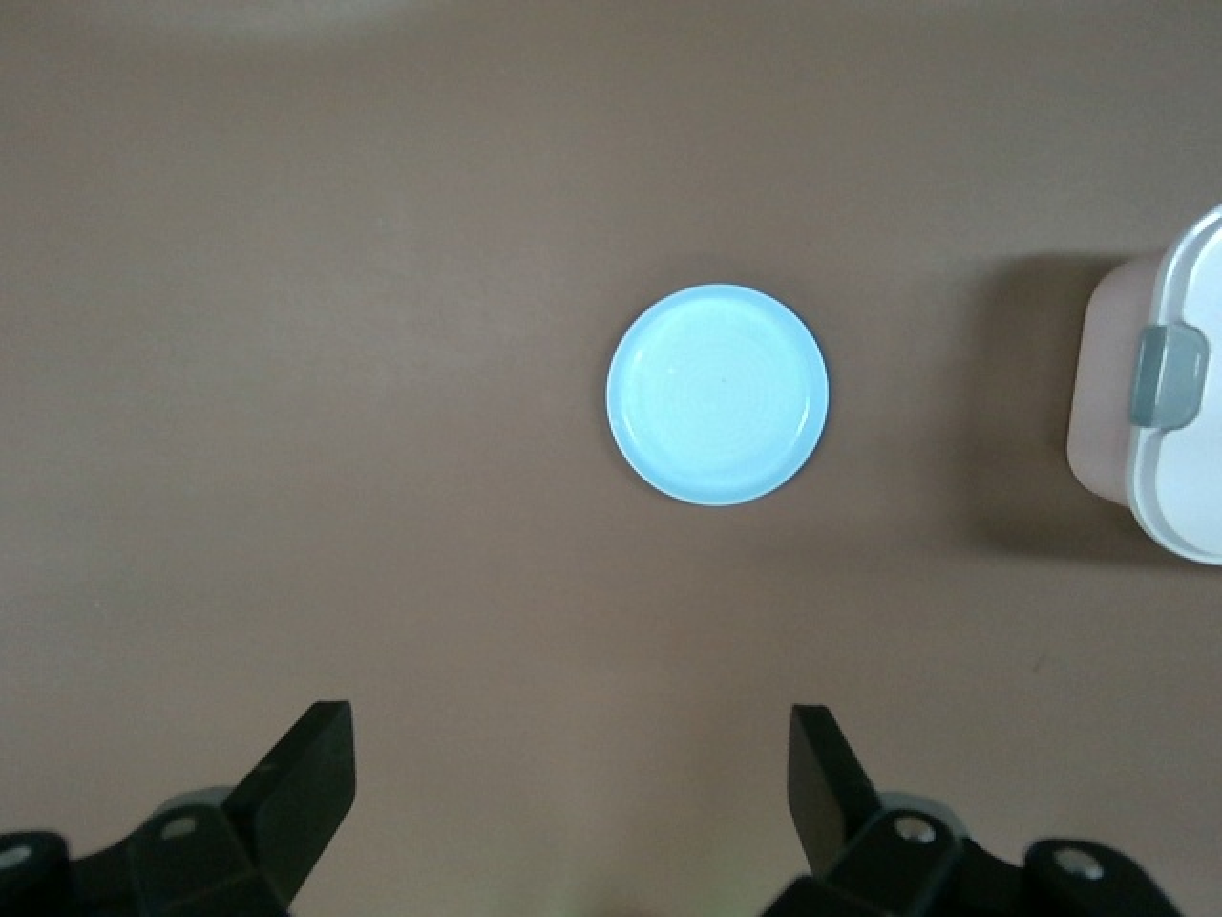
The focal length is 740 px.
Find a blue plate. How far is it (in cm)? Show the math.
Position in the image: (718, 394)
Edges: (606, 394), (829, 394)
Size in pixels = 829 - 606 = 223 px
Real size ≈ 18.8 cm
Depth = focal length * real size / size in pixels = 740 * 18.8 / 223 = 62.4 cm
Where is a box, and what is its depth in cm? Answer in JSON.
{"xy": [1169, 409], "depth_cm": 46.6}
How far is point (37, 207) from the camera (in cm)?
66.4
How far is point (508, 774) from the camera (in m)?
0.70
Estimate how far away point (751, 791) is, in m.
0.69
